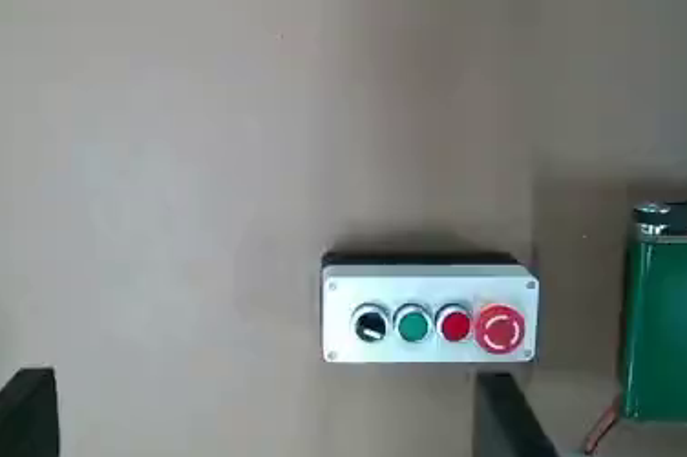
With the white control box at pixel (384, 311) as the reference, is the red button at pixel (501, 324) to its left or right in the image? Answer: Right.
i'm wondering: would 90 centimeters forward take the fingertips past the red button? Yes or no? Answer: Yes.
